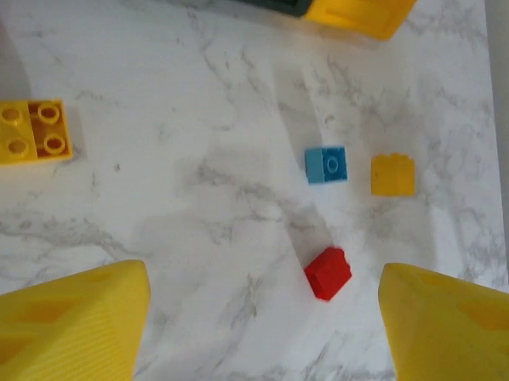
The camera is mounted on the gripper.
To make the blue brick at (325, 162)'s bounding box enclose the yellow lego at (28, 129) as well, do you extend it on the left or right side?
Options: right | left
left
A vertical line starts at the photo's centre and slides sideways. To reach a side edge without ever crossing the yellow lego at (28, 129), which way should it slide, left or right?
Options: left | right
right
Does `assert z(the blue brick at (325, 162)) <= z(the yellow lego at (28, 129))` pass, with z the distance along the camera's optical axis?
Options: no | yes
no
